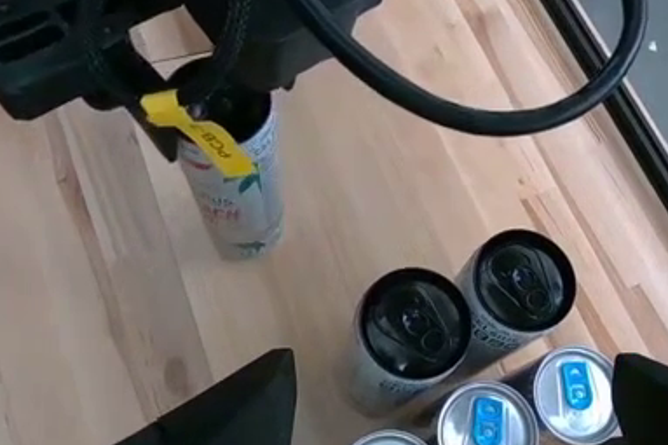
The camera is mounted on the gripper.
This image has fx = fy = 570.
Q: in the tool frame, how should the end effector translate to align with the lid at x=487, y=433? Use cm. 2.5 cm right and 11.5 cm down.
How far away along the pointing direction is the lid at x=487, y=433 from the gripper fingertips? Use cm. Around 13.7 cm forward.
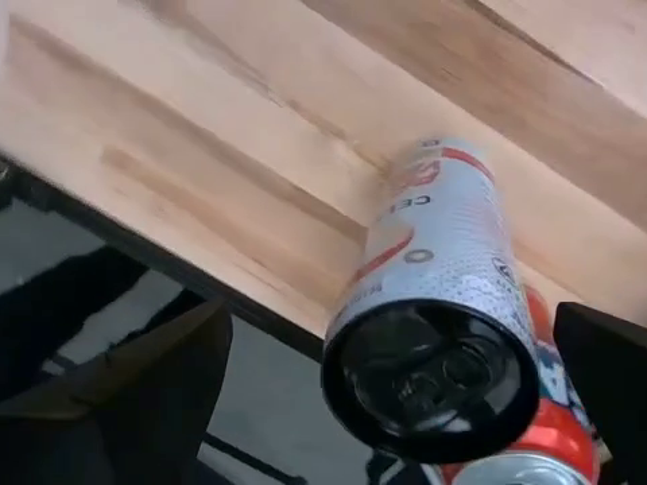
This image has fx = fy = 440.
Q: in the tool frame, how should the end effector translate to align with the can at x=430, y=364? Use cm. 0.6 cm right and 0.9 cm down.
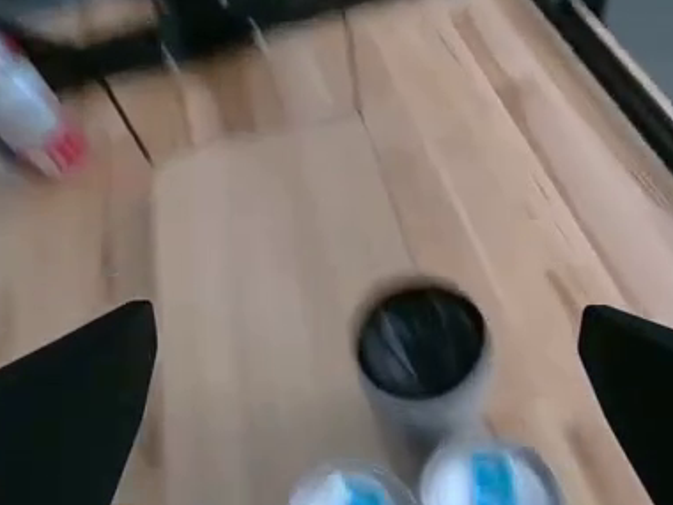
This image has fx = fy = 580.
Q: in the tool frame, how should the end effector translate to align with the can at x=491, y=502? Use cm. 5.0 cm right and 11.5 cm down.
